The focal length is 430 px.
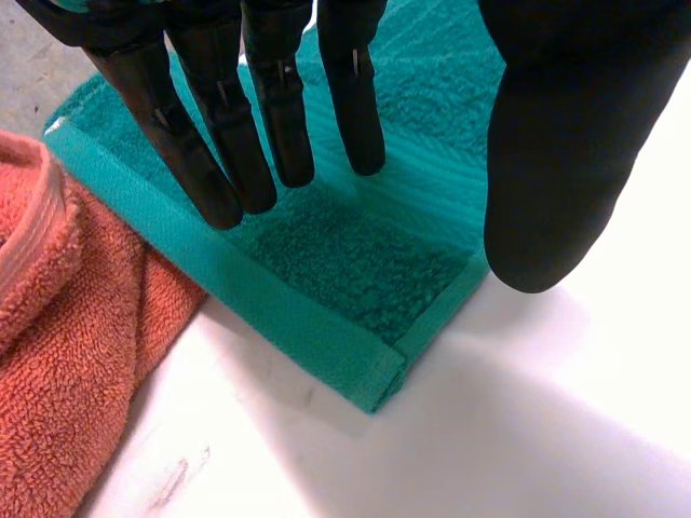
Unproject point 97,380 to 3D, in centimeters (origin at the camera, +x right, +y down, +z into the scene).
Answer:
(-8.8, 4.2, 14.8)

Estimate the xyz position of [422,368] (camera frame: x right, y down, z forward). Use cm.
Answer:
(2.7, 3.8, 15.0)

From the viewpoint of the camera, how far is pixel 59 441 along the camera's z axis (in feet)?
0.447

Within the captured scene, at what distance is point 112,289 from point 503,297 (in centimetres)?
14.8

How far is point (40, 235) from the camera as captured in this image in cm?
13.0

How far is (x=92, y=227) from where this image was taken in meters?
0.164

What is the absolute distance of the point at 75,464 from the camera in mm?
142

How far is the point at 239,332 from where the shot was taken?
0.600 feet

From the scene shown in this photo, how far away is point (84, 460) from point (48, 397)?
1.11 inches

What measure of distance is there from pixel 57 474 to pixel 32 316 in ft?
0.170

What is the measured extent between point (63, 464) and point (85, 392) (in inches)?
0.90

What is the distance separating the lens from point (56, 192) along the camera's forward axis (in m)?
0.139

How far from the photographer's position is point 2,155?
0.527 feet

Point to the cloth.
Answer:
(356, 260)

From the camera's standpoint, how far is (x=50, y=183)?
138 mm
